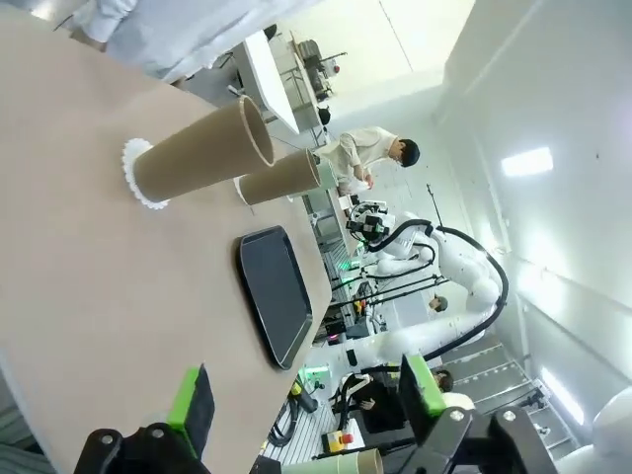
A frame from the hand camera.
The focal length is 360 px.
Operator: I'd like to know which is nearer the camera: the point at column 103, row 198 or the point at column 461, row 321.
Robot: the point at column 103, row 198
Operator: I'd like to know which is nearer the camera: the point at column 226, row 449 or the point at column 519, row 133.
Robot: the point at column 226, row 449
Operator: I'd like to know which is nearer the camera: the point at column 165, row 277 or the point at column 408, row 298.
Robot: the point at column 165, row 277
